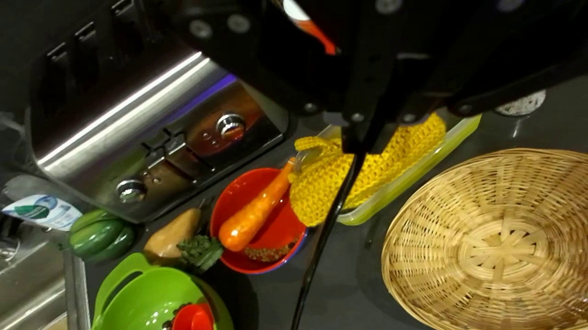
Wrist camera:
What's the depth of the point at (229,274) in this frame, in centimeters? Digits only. 46.7
